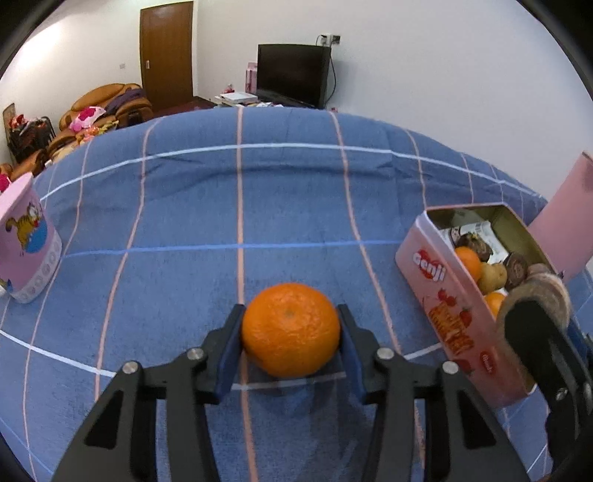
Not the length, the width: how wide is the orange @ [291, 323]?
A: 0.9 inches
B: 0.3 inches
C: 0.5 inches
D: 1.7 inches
D: 1.7 inches
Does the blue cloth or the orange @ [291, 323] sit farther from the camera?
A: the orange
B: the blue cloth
B: the blue cloth
